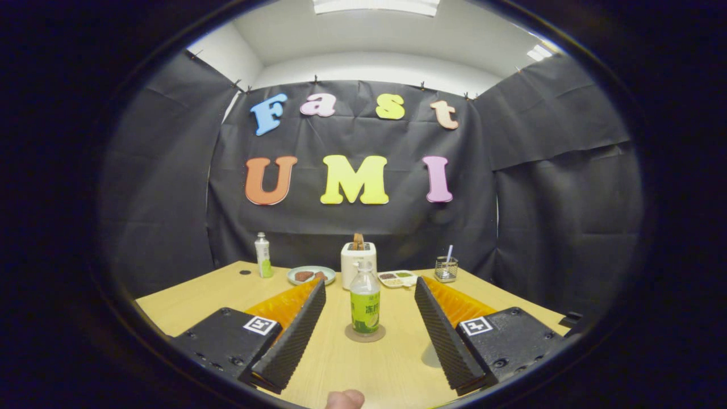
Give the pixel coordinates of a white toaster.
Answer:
[358,264]

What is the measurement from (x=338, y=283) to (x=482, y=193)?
93.3 centimetres

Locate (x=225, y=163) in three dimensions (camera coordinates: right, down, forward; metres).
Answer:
(-0.801, -0.288, 0.756)

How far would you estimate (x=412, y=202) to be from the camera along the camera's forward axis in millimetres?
881

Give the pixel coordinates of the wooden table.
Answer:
(187, 301)

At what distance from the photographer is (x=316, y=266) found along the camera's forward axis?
0.767 m

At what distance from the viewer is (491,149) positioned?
0.941 meters

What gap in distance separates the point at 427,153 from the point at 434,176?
159 millimetres

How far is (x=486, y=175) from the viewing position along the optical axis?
93.6 cm

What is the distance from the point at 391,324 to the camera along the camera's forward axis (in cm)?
36.0

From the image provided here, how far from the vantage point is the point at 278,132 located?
869 millimetres

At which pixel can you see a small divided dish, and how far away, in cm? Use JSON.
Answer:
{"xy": [397, 278], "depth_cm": 65.4}

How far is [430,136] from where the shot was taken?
0.931 meters

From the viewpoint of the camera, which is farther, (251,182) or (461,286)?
(251,182)

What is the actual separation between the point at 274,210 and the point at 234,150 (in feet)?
1.638

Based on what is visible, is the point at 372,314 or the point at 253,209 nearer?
the point at 372,314

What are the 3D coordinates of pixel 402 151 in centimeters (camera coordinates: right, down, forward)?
(17.7, -34.2, 91.9)

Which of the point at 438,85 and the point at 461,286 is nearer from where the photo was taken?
the point at 461,286

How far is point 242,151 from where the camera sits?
0.823 metres

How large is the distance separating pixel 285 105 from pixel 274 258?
1032 millimetres

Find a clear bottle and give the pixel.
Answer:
[364, 311]

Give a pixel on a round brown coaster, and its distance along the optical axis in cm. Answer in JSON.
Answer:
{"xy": [365, 339], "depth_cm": 29.4}

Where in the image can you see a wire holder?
[446, 268]
